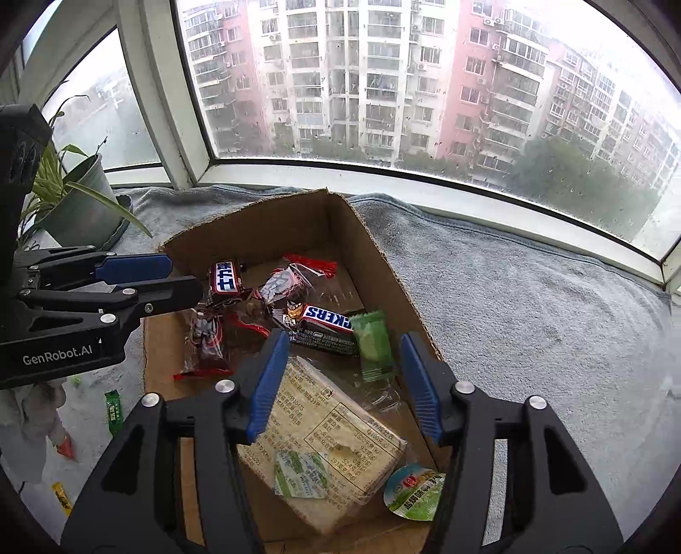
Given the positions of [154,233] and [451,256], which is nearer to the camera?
[451,256]

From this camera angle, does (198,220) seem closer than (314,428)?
No

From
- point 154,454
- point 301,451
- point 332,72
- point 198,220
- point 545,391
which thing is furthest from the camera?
point 198,220

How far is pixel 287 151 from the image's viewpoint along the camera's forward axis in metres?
0.304

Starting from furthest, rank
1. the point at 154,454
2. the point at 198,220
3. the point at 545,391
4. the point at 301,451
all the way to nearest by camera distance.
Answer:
the point at 198,220, the point at 545,391, the point at 301,451, the point at 154,454

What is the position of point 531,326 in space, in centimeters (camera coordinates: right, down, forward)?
(18.0, 5.4, 19.7)

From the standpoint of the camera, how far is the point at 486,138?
226mm

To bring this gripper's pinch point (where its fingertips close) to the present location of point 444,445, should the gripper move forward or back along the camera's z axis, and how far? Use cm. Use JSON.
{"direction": "back", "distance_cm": 7.1}

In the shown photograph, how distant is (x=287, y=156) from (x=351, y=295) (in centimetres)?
20.5

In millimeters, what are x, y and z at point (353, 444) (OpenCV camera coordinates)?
(6, 93, 118)

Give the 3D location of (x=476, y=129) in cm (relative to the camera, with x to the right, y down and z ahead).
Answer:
(14.3, -14.7, 22.2)

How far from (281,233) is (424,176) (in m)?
0.179

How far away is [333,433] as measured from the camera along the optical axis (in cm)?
12.2

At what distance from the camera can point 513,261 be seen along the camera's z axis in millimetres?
242

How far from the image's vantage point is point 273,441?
0.400ft

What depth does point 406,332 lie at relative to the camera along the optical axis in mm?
156

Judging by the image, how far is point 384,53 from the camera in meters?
0.186

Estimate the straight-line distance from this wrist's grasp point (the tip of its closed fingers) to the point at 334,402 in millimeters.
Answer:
37

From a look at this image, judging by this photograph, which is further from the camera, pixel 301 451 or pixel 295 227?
pixel 295 227

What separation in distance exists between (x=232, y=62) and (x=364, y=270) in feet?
0.906

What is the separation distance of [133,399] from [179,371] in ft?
0.272

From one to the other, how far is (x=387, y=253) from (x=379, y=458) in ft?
0.597

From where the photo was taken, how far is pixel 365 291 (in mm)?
205

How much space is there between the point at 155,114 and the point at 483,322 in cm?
42.4

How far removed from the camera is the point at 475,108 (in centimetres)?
20.5

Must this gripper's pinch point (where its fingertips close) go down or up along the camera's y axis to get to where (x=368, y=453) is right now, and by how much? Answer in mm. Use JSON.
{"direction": "down", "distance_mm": 61}

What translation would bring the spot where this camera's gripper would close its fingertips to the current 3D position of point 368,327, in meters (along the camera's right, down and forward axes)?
(0.017, 0.003, 0.046)
